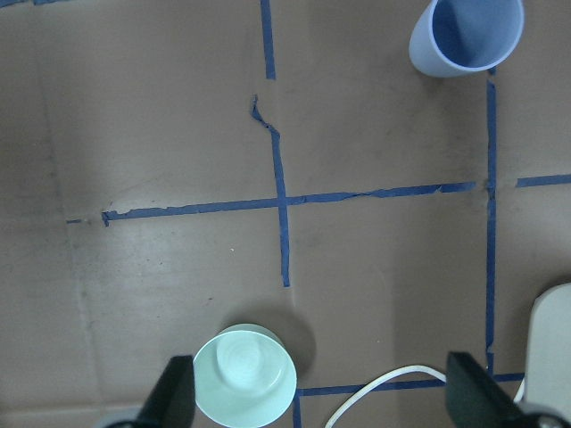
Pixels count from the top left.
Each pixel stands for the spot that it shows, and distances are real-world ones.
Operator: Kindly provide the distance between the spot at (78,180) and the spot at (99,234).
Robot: ~6.6 centimeters
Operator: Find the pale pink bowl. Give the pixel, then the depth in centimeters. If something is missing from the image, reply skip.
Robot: skip
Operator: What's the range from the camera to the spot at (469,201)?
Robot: ~46.5 centimeters
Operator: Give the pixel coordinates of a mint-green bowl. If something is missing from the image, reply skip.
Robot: (245,373)
